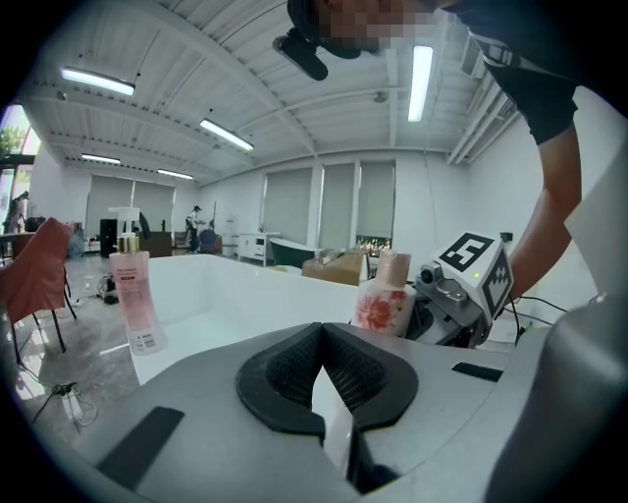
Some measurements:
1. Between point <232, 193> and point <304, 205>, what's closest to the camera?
Point <304, 205>
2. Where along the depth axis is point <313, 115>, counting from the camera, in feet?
7.7 ft
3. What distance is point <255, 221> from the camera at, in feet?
13.3 ft
